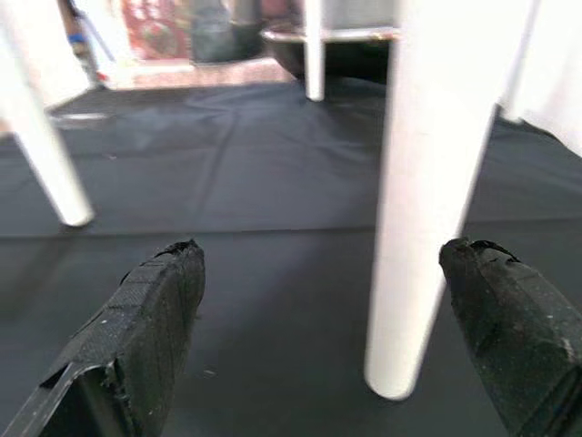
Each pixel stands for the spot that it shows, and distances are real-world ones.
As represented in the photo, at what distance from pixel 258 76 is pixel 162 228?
0.786 meters

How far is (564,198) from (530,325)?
0.315m

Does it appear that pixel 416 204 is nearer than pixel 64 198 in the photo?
Yes

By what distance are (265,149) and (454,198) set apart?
0.324 m

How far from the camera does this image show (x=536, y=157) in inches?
15.09

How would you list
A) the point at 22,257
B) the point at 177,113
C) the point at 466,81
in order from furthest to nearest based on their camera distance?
the point at 177,113
the point at 22,257
the point at 466,81

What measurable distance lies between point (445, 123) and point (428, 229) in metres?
0.038

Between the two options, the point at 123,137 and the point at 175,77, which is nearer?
the point at 123,137

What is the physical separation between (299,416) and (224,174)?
268 mm

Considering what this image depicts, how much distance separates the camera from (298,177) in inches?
14.58

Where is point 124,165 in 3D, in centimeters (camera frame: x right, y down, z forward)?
(-19.2, -5.7, 42.1)

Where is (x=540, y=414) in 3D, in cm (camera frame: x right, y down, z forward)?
(4.4, 3.5, 6.6)

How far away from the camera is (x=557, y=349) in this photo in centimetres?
6.1

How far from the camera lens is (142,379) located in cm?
6.5

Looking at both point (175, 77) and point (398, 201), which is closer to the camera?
point (398, 201)

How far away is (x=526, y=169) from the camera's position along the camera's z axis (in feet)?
1.187

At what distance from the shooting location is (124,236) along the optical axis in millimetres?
309

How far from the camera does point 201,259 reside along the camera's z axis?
105 mm

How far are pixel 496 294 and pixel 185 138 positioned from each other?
453mm

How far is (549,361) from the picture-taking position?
2.48 inches

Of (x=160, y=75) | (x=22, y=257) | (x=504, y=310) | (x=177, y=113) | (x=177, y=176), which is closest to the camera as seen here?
(x=504, y=310)

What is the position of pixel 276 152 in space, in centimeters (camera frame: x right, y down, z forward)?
(-1.7, -7.2, 42.4)

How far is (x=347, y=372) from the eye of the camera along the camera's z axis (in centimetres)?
18.7
